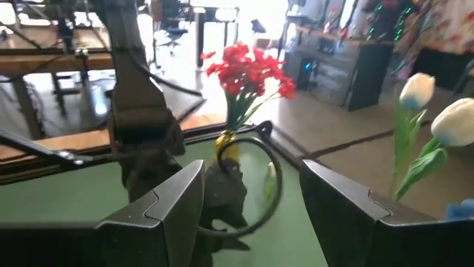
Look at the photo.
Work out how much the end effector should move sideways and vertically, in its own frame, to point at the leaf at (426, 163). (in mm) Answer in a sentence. Shift 181 mm right and 58 mm down.
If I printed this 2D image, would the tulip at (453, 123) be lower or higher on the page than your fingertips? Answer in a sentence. In the 2D image, the tulip at (453, 123) appears higher than the fingertips.
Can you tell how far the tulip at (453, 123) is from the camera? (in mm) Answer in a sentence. It's 208 mm away.
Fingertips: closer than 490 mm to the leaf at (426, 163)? yes
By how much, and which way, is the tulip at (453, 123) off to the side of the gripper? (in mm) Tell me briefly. Maybe 180 mm right.
